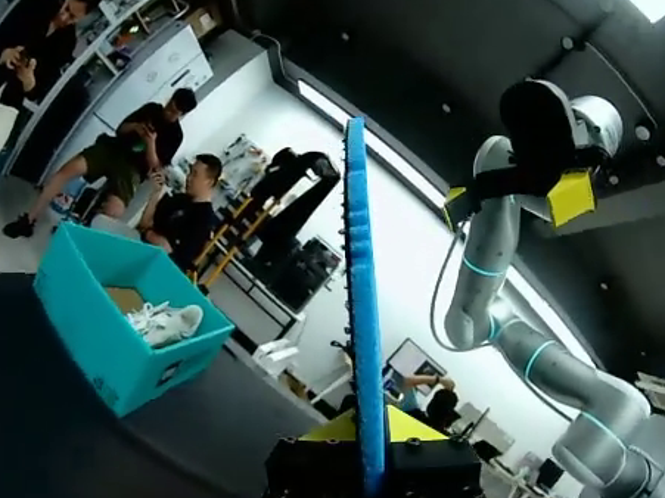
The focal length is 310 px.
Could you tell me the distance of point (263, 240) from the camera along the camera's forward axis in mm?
2460

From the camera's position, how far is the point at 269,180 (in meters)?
2.521

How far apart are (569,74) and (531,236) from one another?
1.963 metres

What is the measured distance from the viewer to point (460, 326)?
625mm

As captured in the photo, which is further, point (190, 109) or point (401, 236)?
point (401, 236)

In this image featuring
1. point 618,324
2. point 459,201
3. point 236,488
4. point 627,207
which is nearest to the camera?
point 459,201

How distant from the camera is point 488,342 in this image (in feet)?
2.043

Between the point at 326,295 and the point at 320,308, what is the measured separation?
0.495ft

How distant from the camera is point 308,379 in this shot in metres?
3.080

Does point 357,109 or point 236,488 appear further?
point 357,109

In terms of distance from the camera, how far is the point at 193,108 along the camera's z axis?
205.6cm

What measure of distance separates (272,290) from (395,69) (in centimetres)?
267.5

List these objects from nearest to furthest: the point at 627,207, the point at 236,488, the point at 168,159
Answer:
1. the point at 236,488
2. the point at 627,207
3. the point at 168,159

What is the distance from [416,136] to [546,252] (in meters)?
1.962

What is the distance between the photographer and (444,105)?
2.915m

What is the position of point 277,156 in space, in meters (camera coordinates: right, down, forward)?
(-0.512, -0.847, 2.750)

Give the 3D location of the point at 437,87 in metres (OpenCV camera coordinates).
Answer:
(1.008, -1.714, 2.798)

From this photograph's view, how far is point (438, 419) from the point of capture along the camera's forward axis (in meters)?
1.810

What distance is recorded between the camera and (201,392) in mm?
584

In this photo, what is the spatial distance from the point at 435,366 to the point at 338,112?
293.5 centimetres

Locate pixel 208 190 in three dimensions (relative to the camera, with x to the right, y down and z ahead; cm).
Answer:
(-78.3, -37.9, 183.6)

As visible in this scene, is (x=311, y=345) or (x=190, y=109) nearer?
(x=190, y=109)

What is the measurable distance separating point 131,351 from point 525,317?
3.879 m
